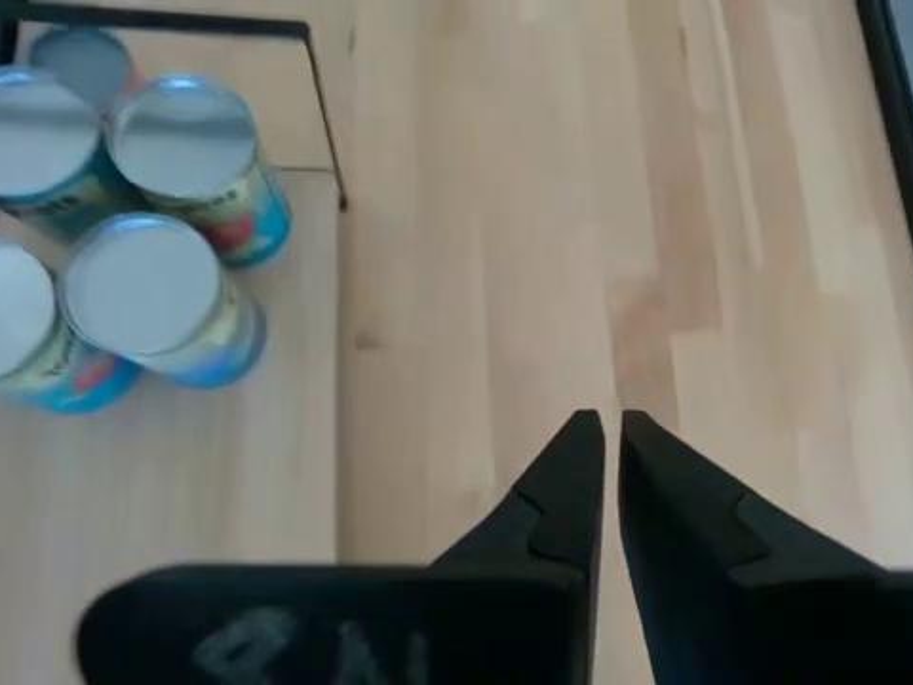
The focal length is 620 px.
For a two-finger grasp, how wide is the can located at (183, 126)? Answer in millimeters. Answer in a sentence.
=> The width of the can located at (183, 126) is 61mm.
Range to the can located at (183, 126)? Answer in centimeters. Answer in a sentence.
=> In camera coordinates, the can located at (183, 126) has a depth of 30.5cm.
